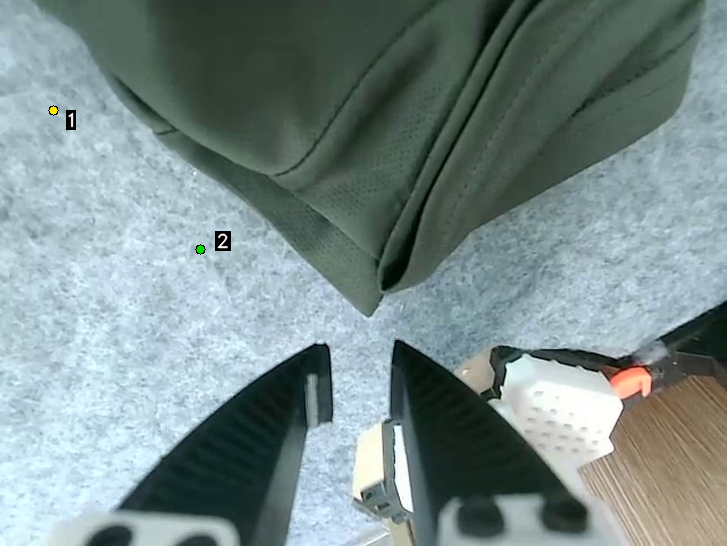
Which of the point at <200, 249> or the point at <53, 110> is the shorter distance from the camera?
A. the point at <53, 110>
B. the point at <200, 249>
A
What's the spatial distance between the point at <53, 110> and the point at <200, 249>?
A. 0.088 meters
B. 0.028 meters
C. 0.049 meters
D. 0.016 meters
C
